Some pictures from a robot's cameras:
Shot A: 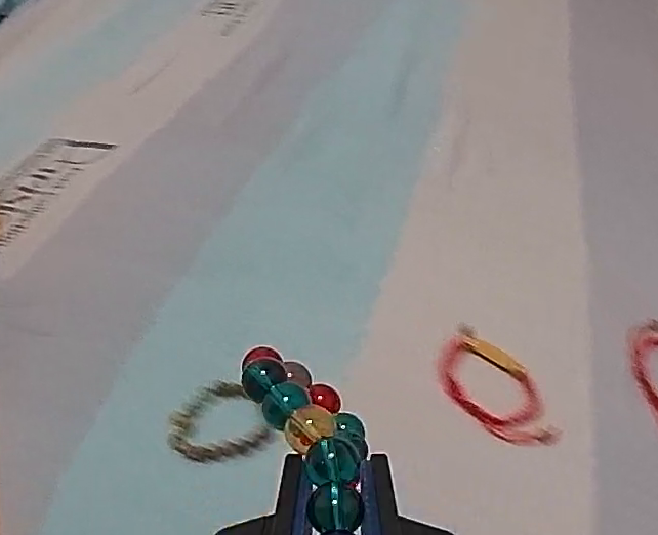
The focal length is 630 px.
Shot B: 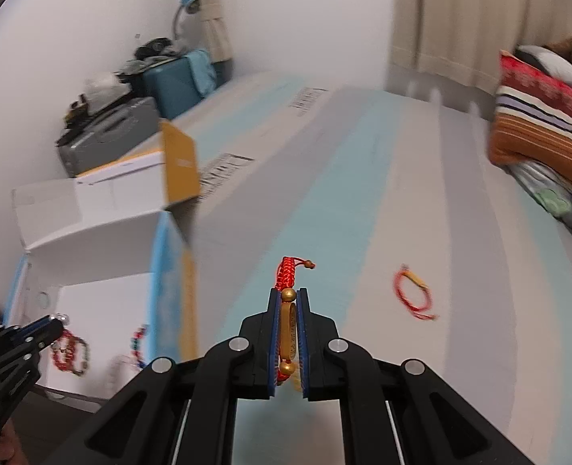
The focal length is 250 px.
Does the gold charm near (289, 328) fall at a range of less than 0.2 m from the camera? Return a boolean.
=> true
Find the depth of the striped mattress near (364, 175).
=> about 0.536 m
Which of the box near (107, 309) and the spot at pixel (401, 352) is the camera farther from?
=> the box near (107, 309)
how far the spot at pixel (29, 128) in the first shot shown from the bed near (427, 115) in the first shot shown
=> about 0.477 m
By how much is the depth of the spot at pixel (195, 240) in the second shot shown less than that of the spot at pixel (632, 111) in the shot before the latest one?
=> 0.250 m
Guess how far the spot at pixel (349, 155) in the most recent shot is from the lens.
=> about 0.601 m
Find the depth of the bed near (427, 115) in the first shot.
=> about 0.658 m
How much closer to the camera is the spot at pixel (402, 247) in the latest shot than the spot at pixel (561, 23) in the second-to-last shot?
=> 0.457 m
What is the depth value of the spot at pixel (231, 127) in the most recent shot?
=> about 0.763 m
